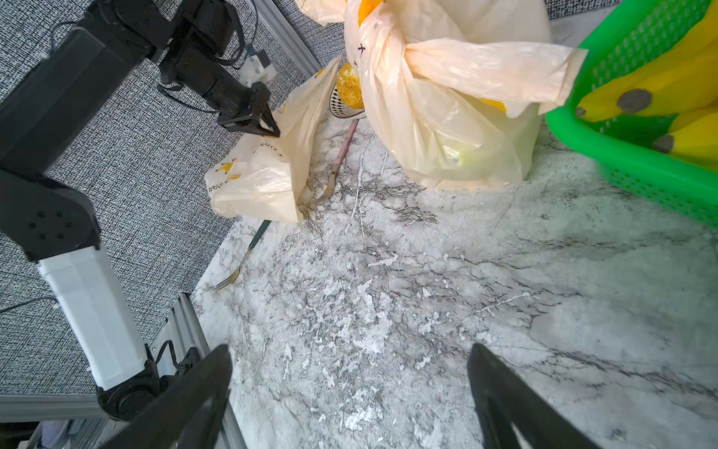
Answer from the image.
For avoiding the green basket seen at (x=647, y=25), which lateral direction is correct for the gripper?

Left

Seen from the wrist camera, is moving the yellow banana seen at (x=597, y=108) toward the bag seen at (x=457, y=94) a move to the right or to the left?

Left

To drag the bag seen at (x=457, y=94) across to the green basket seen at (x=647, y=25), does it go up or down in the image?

Up

